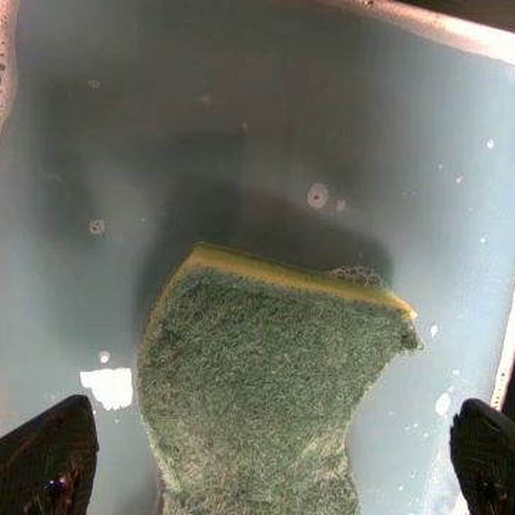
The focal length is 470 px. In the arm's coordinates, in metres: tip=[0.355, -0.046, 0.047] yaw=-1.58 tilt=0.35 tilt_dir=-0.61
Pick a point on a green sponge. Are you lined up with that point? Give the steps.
Green sponge: at (273, 342)
Going straight down, the gripper lands at: (251, 369)
Error right in the image: about 0.006 m
Error up in the image: about 0.007 m
Image right, in the arm's axes = (cos(yaw), sin(yaw)) = (cos(-1.58), sin(-1.58)) = (-0.009, -1.000)
Image up, in the arm's axes = (-sin(yaw), cos(yaw)) = (1.000, -0.009)
Move = error right * image right + error up * image up = 0.006 * (-0.009, -1.000) + 0.007 * (1.000, -0.009) = (0.007, -0.006) m
New position = tip + move = (0.355, -0.046) + (0.007, -0.006) = (0.362, -0.052) m
Distance to move = sqrt(0.007^2 + (-0.006)^2) = 0.009 m
Lined up (within 0.02 m)? 0.009 < 0.02, so yes
